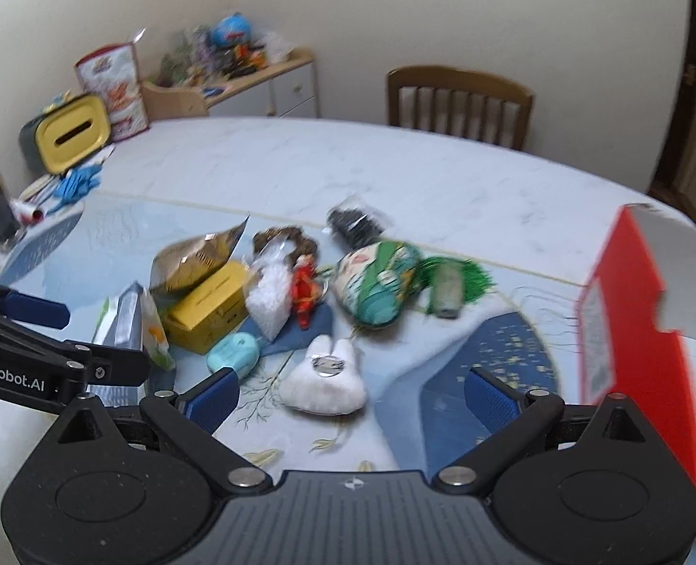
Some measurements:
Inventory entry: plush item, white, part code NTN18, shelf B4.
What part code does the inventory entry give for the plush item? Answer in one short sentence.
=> The part code is NTN18.
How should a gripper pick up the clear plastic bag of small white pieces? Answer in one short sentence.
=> Pinch it gently so the thin plastic doesn't tear and spill the pieces.
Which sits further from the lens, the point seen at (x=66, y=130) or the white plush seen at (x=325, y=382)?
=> point seen at (x=66, y=130)
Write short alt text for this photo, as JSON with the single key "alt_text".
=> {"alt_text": "A robot gripper in front of a table with a cluster of small assorted items and a red box at the right"}
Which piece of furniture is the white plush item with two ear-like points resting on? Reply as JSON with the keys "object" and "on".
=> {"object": "white plush item", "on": "table"}
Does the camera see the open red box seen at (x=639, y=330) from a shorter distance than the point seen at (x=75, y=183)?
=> Yes.
